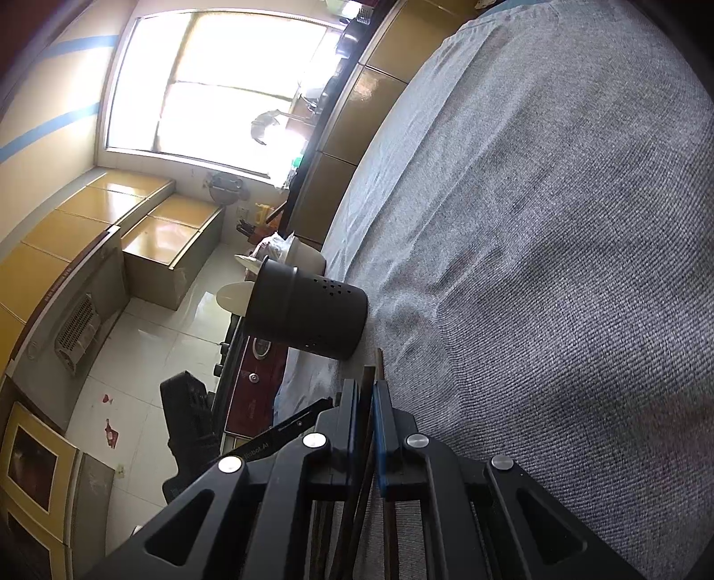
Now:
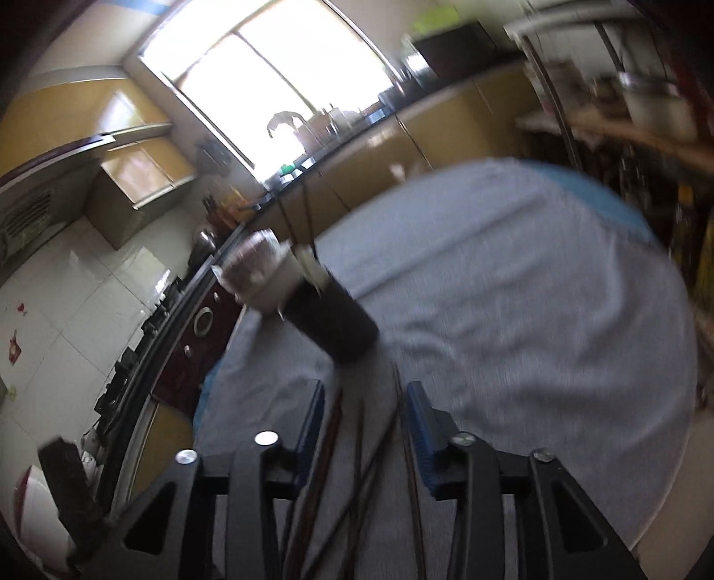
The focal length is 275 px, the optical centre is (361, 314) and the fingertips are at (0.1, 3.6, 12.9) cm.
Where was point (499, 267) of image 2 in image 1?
[480, 133]
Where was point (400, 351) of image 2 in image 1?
[384, 329]
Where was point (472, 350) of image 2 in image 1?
[462, 298]
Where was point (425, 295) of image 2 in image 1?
[406, 232]
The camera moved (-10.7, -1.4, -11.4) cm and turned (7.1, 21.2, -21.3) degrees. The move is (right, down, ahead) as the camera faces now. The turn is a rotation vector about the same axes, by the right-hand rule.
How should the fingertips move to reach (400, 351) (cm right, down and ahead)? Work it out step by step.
In image 1: (384, 329)
Lens distortion: small
With the camera's turn undone = (384, 329) rotated by (-7.1, -21.2, 21.3) degrees = (268, 353)
Shift in x = 268 - 400 = -132 px
Pixels from centre = 268 - 361 = -93 px
Depth = (focal length * move right - pixels from centre * move ahead) / shift = (275 * (-10.7) - (-93) * (-11.4)) / (-132) = (-2942.5 - 1060.2) / (-132) = -4002.7 / (-132) = 30.3 cm
Right of the camera = (x - centre x) * depth / focal length = (400 - 361) * 30.3 / 275 = 4.3 cm
Down from the camera = (y - centre y) * depth / focal length = (351 - 314) * 30.3 / 275 = 4.1 cm
From the fingertips = (right, down, depth) - fingertips = (4.3, 4.1, 30.3) - (0.1, 3.6, 12.9) = (4.2, 0.5, 17.4) cm
Between the fingers? no
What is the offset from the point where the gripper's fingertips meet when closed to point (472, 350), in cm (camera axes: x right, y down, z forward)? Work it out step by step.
In image 1: (462, 298)
Lens distortion: small
With the camera's turn undone = (462, 298) rotated by (-7.1, -21.2, 21.3) degrees = (351, 349)
Shift in x = 351 - 472 = -121 px
Pixels from centre = 351 - 361 = -10 px
Depth = (focal length * move right - pixels from centre * move ahead) / shift = (275 * (-10.7) - (-10) * (-11.4)) / (-121) = (-2942.5 - 114) / (-121) = -3056.5 / (-121) = 25.3 cm
Right of the camera ~ 10.9 cm
Down from the camera ~ 3.5 cm
From the fingertips = (right, down, depth) - fingertips = (10.9, 3.5, 25.3) - (0.1, 3.6, 12.9) = (10.8, -0.1, 12.4) cm
Between the fingers? no
